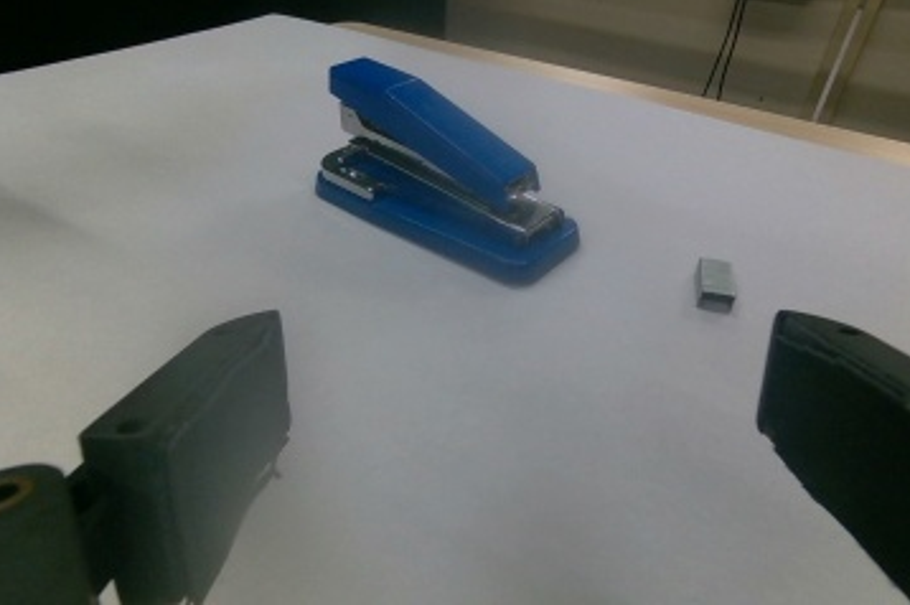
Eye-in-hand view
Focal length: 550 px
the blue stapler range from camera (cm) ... 25
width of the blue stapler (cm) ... 6
